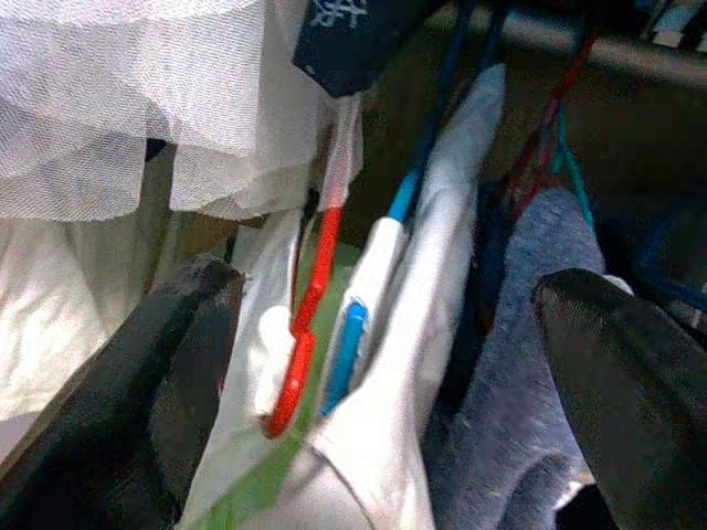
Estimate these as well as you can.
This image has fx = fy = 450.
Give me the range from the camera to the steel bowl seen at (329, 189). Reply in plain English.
This photo doesn't show any steel bowl.
Does the photo show a white garment?
Yes
